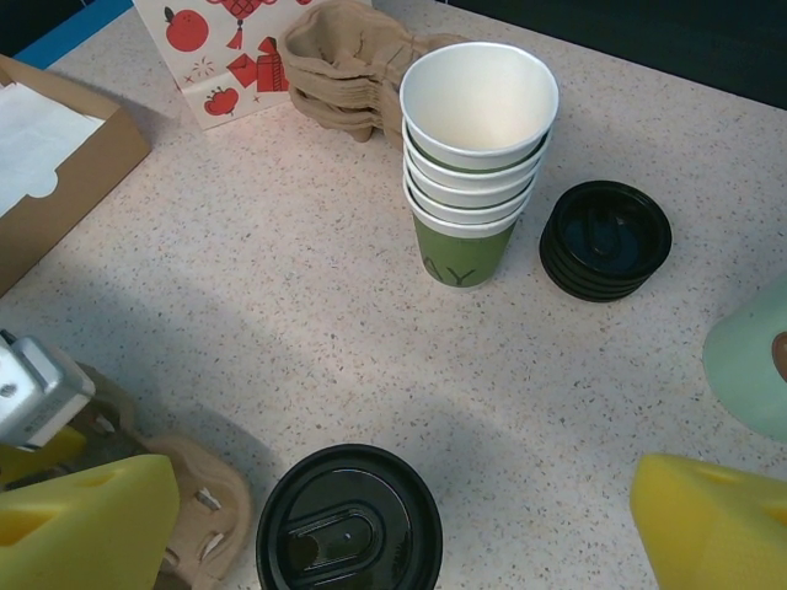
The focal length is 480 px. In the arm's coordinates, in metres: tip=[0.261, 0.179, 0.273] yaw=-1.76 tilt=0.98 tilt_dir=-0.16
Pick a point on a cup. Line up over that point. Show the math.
Cup: at (480, 101)
Spot straight below the gripper: (415, 532)
Offset right in the image ≈ 0.049 m
Offset up in the image ≈ 0.244 m
Image right, in the arm's axes = (cos(yaw), sin(yaw)) = (cos(-1.76), sin(-1.76)) = (-0.188, -0.982)
Image up, in the arm's axes = (-sin(yaw), cos(yaw)) = (0.982, -0.188)
Move = offset right × image right + offset up × image up = 0.049 × (-0.188, -0.982) + 0.244 × (0.982, -0.188) = (0.230, -0.094) m
New position = tip + move = (0.261, 0.179) + (0.230, -0.094) = (0.491, 0.085) m
Distance to move = √(0.230² + (-0.094)²) = 0.248 m
Lined up to begin with (within 0.02 m)? 0.248 ≥ 0.02, so no
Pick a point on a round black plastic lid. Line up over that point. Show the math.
Round black plastic lid: at (612, 230)
Spot straight below the gripper: (415, 532)
Offset right in the image ≈ 0.162 m
Offset up in the image ≈ 0.220 m
Image right, in the arm's axes = (cos(yaw), sin(yaw)) = (cos(-1.76), sin(-1.76)) = (-0.188, -0.982)
Image up, in the arm's axes = (-sin(yaw), cos(yaw)) = (0.982, -0.188)
Move = offset right × image right + offset up × image up = 0.162 × (-0.188, -0.982) + 0.220 × (0.982, -0.188) = (0.186, -0.200) m
New position = tip + move = (0.261, 0.179) + (0.186, -0.200) = (0.447, -0.021) m
Distance to move = √(0.186² + (-0.200)²) = 0.273 m
Lined up to begin with (within 0.02 m)? 0.273 ≥ 0.02, so no
